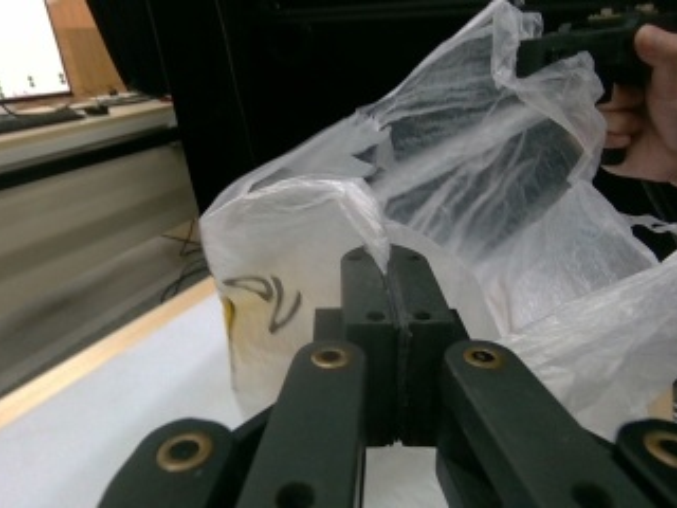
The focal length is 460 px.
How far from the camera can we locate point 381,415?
0.080m

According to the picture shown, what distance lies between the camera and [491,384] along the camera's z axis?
65 millimetres

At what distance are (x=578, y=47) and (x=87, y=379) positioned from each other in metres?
0.537

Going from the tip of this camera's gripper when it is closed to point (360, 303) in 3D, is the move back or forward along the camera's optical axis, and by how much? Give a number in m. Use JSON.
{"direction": "back", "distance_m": 0.026}

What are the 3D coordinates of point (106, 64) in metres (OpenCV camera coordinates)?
(-1.077, -0.880, 2.100)

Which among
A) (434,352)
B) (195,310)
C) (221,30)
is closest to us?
(434,352)

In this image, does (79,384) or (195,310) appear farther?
(195,310)

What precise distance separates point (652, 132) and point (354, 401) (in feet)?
1.275

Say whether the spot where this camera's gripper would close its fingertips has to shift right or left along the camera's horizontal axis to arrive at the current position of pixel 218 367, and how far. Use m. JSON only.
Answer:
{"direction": "left", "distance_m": 0.139}

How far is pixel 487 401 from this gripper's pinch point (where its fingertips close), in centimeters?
5.4

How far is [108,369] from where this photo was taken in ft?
1.611

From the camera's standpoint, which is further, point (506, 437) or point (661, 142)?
point (661, 142)

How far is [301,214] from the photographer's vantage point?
136 mm

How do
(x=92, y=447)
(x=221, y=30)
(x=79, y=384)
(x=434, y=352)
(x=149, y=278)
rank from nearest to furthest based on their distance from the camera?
(x=434, y=352) → (x=92, y=447) → (x=79, y=384) → (x=221, y=30) → (x=149, y=278)

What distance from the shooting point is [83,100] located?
6.309 ft

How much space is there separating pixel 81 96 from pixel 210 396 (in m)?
1.998

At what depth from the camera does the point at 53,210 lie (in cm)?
154.5

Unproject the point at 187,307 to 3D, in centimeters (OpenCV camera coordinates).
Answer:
(-20.5, 7.3, 61.6)

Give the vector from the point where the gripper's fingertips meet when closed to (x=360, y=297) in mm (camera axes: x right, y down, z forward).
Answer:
(-5, 2, -23)

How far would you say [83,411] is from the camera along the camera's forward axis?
0.438 meters

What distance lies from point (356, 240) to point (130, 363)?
0.457m

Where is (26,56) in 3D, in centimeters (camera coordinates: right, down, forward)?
(-106.5, -67.6, 153.7)

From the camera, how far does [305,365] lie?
0.230 ft

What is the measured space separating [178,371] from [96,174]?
57.33 inches

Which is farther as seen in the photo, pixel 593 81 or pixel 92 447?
pixel 92 447

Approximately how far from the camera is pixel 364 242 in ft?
0.408
